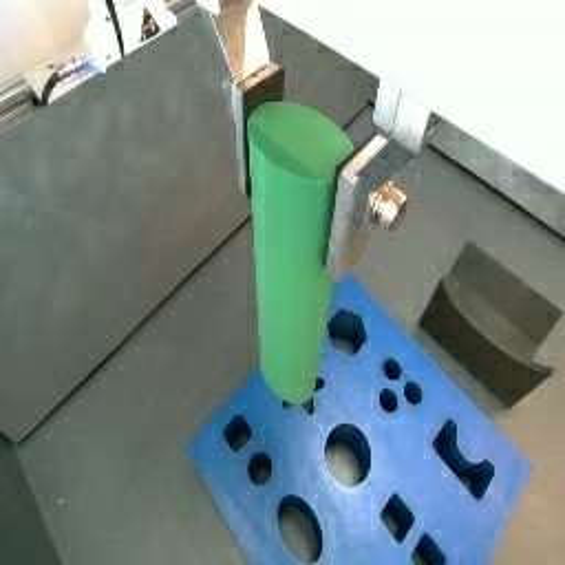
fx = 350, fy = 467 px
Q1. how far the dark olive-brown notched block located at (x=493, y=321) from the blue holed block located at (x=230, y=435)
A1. 13.3 inches.

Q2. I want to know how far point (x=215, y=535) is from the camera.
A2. 13.3 inches.

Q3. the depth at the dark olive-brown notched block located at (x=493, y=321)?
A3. 17.0 inches.

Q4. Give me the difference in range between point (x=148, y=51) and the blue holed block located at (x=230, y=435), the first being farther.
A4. 2.5 inches.

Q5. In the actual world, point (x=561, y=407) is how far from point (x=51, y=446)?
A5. 22.3 inches.

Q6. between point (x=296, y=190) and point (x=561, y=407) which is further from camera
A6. Point (x=561, y=407).

